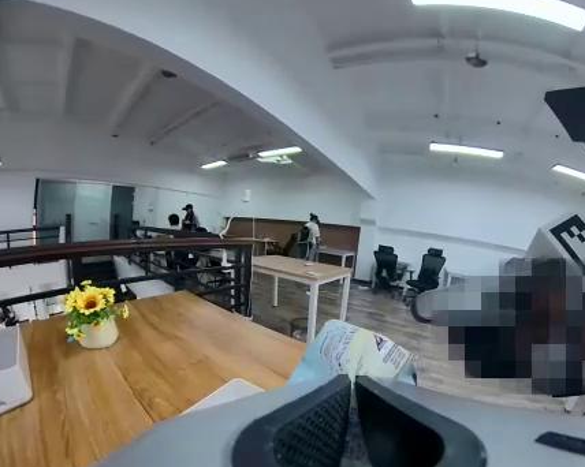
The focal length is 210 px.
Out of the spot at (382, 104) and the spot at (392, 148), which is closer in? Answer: the spot at (382, 104)
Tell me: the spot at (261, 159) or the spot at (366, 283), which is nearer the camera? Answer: the spot at (366, 283)
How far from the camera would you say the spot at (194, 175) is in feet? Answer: roughly 22.0 feet
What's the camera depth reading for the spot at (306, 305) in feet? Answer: roughly 10.1 feet
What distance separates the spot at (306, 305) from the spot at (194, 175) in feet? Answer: roughly 18.9 feet
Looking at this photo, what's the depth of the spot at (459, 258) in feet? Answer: roughly 11.1 feet
